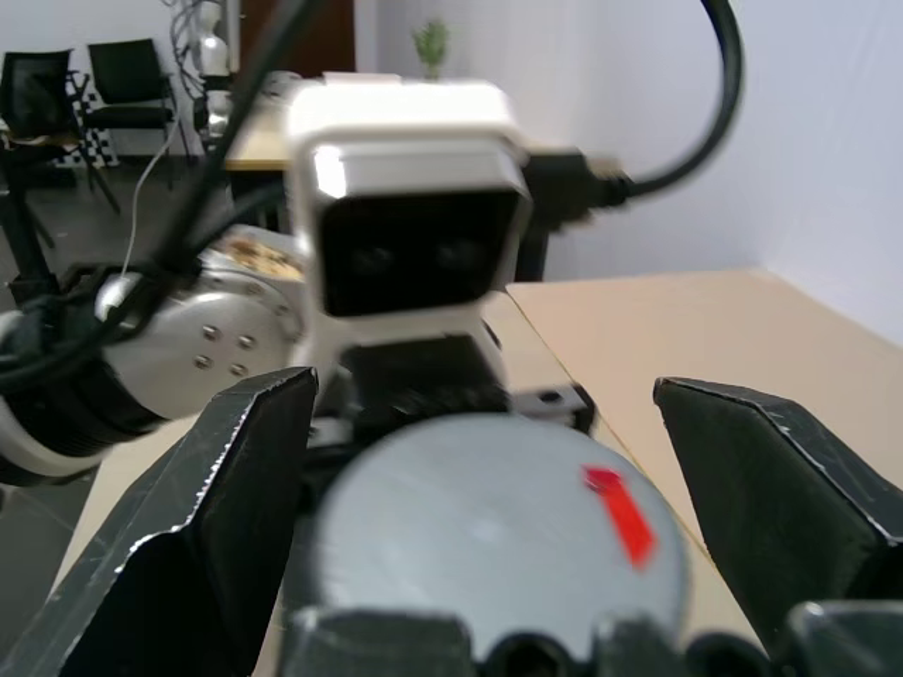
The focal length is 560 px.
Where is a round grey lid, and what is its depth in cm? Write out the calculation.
Location: (466, 515)
Endpoints: (315, 536), (682, 536)
Apparent size = 682 − 315 = 367 px
Real size ≈ 5.5 cm
Distance from the camera = focal length × real size / apparent size = 560 × 5.5 / 367 = 8.4 cm
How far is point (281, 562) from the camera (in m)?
0.081
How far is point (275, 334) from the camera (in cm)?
18.6
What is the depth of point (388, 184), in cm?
10.2
